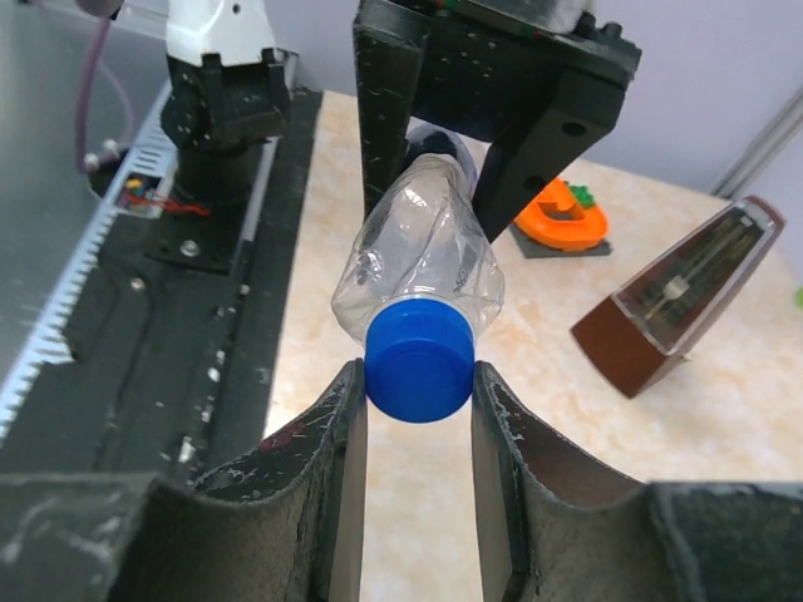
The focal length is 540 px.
1. To wedge a folded napkin into the gap between the brown metronome and the labelled bottle @ [417, 300], which side of the brown metronome should it go against, from the camera's view: left or right?
Left
2. If the column index for the orange toy were accidentally copied from the blue cap @ [420, 341], would it be too small or too large, with columns numbered left to right?
Too small
3. If the photo were rotated 90 degrees clockwise, which would be further right: the blue cap @ [420, 341] or the orange toy?
The orange toy
4. With +z pointing forward from the camera, does the labelled bottle @ [417, 300] have the lesser z coordinate compared with the orange toy?
Yes
5. Starting at the middle of the photo, does the path to the brown metronome head away from or towards the left border?
Away from
6. If the camera rolled a full turn around its lens axis, which side of the image would the orange toy be on, left or right?
Right
